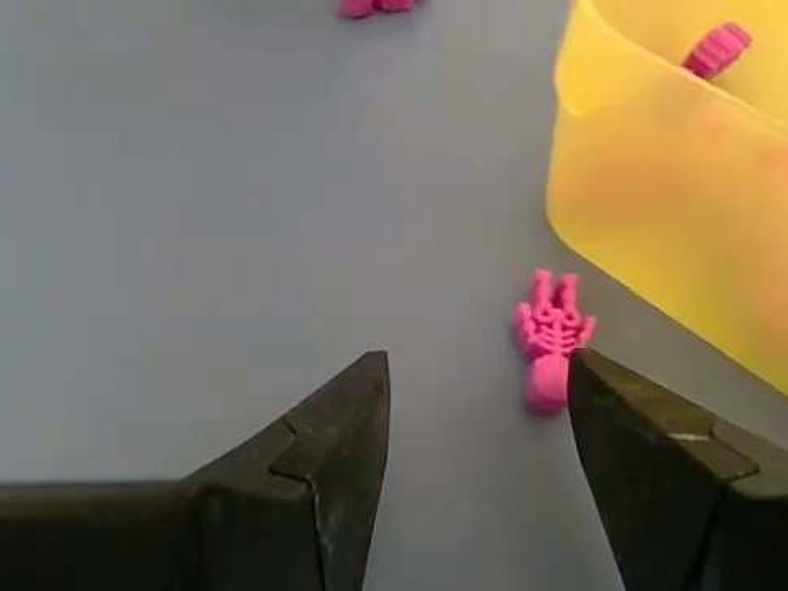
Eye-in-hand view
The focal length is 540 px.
claw tip to the yellow bin at pixel [775, 230] distance - 6.3 cm
